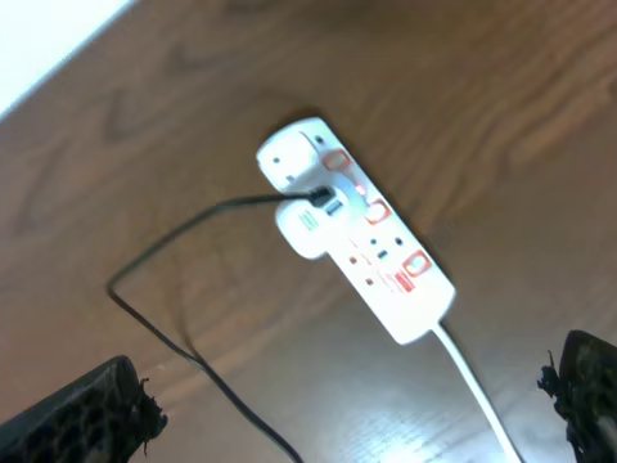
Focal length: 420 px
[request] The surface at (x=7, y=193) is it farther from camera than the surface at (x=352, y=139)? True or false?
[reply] True.
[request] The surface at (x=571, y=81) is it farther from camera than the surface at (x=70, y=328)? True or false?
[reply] False.
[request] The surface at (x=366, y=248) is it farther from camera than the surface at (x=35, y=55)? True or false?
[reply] False.
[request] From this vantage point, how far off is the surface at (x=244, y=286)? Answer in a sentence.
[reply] The distance from the camera to the surface at (x=244, y=286) is 15.5 inches.
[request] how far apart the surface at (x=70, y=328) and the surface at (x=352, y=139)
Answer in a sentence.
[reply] The Euclidean distance from the surface at (x=70, y=328) to the surface at (x=352, y=139) measures 13.2 inches.
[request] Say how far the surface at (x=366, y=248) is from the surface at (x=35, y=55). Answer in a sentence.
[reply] The real-world distance between the surface at (x=366, y=248) and the surface at (x=35, y=55) is approximately 14.8 inches.
